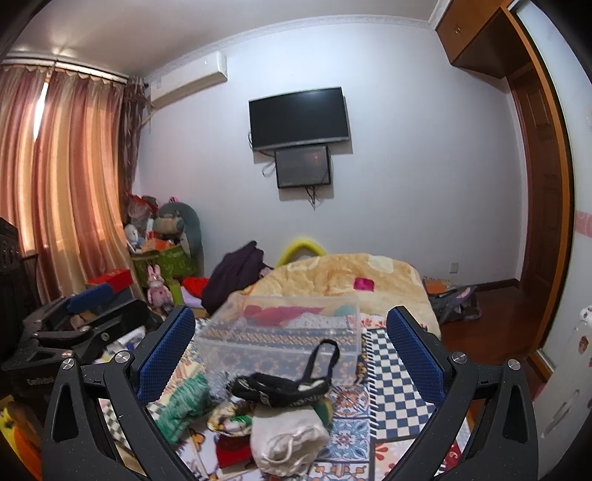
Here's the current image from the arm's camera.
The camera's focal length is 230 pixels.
The point at 232,347 lies at roughly 30.7 cm from the camera.
The strap near 285,385 and the green knit cloth near 181,403 sit about 14.2 cm from each other.
The 3D distance between the point at 258,131 and the point at 425,124 comes to 129.7 cm.
In this image, the depth of the green knit cloth near 181,403 is roughly 21.7 cm.
Given the strap near 285,385 and the white rolled cloth near 289,437, the farther one from the lens is the strap.
